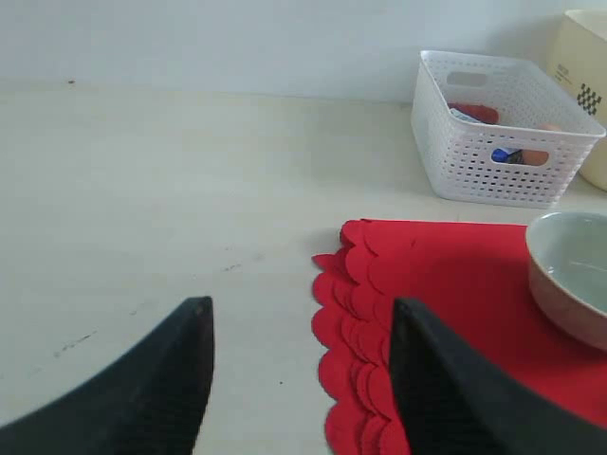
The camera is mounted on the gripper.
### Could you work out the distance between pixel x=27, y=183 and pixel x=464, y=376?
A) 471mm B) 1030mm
A

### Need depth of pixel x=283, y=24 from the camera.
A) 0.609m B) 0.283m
A

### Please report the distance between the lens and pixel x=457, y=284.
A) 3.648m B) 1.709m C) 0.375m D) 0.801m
C

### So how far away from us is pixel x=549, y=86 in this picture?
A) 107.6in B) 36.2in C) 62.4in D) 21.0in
D

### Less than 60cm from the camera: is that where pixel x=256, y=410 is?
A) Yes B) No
A

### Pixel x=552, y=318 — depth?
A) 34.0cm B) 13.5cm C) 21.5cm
A

